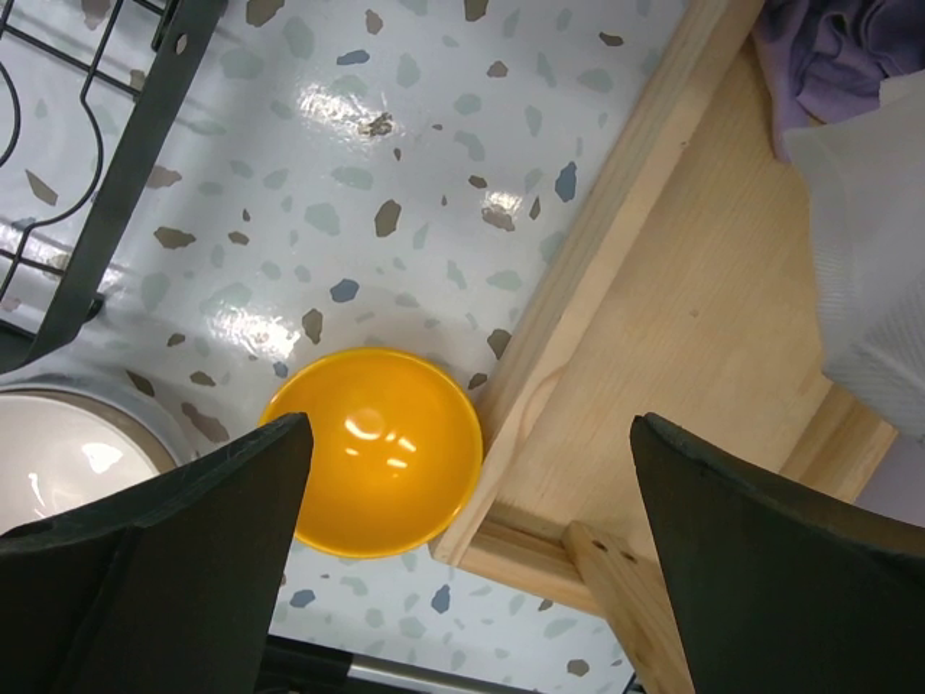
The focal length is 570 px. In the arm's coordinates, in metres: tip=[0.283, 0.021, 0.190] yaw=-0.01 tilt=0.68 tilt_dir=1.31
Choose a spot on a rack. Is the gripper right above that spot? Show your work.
Rack: pixel (120, 195)
Going straight down, the gripper lands at: (409, 319)
Offset right in the image ~ -0.126 m
Offset up in the image ~ 0.065 m
Image right, in the arm's axes = (cos(yaw), sin(yaw)) = (cos(-0.01), sin(-0.01)) = (1.000, -0.010)
Image up, in the arm's axes = (-sin(yaw), cos(yaw)) = (0.010, 1.000)
Move = offset right * image right + offset up * image up = -0.126 * (1.000, -0.010) + 0.065 * (0.010, 1.000) = (-0.125, 0.066) m
Target = tip + move = (0.283, 0.021) + (-0.125, 0.066) = (0.158, 0.087) m
Distance to move = sqrt((-0.125)**2 + 0.066**2) = 0.141 m
Lined up (within 0.02 m)? 0.141 >= 0.02, so no
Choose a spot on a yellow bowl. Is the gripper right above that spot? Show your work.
Yellow bowl: pixel (396, 459)
Going straight down, the gripper lands at: (409, 319)
Offset right in the image ~ -0.011 m
Offset up in the image ~ -0.073 m
Image right, in the arm's axes = (cos(yaw), sin(yaw)) = (cos(-0.01), sin(-0.01)) = (1.000, -0.010)
Image up, in the arm's axes = (-sin(yaw), cos(yaw)) = (0.010, 1.000)
Move = offset right * image right + offset up * image up = -0.011 * (1.000, -0.010) + (-0.073) * (0.010, 1.000) = (-0.012, -0.073) m
Target = tip + move = (0.283, 0.021) + (-0.012, -0.073) = (0.271, -0.052) m
Distance to move = sqrt((-0.012)**2 + (-0.073)**2) = 0.074 m
Lined up (within 0.02 m)? 0.074 >= 0.02, so no
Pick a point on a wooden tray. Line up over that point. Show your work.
Wooden tray: pixel (672, 310)
Going straight down, the gripper lands at: (409, 319)
Offset right in the image ~ 0.160 m
Offset up in the image ~ 0.003 m
Image right, in the arm's axes = (cos(yaw), sin(yaw)) = (cos(-0.01), sin(-0.01)) = (1.000, -0.010)
Image up, in the arm's axes = (-sin(yaw), cos(yaw)) = (0.010, 1.000)
Move = offset right * image right + offset up * image up = 0.160 * (1.000, -0.010) + 0.003 * (0.010, 1.000) = (0.160, 0.001) m
Target = tip + move = (0.283, 0.021) + (0.160, 0.001) = (0.443, 0.022) m
Distance to move = sqrt(0.160**2 + 0.001**2) = 0.160 m
Already lined up (within 0.02 m)? 0.160 >= 0.02, so no
